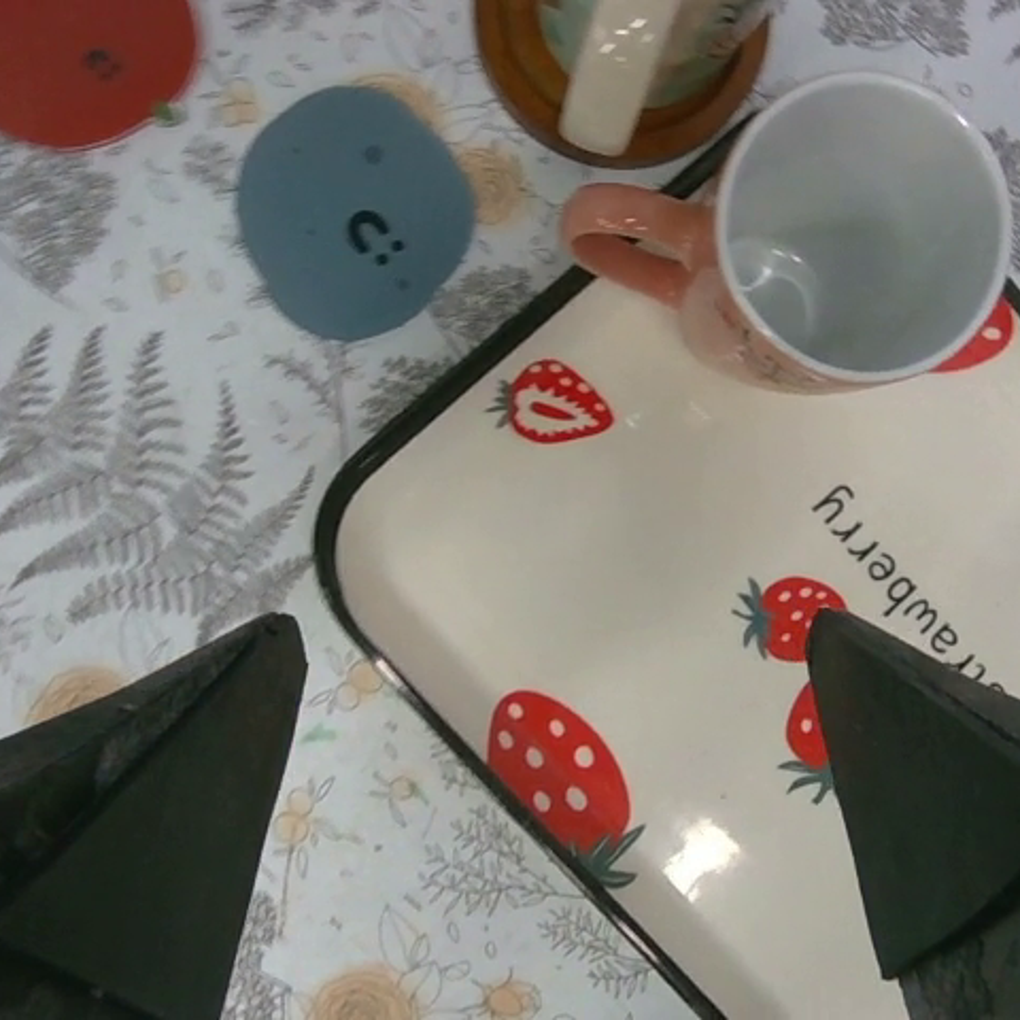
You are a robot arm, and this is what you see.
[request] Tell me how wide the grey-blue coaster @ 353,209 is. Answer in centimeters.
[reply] 8.2 cm
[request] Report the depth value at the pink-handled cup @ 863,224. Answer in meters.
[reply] 0.297 m
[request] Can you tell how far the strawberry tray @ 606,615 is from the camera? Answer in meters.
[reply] 0.339 m
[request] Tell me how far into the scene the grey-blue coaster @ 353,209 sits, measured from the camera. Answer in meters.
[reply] 0.329 m
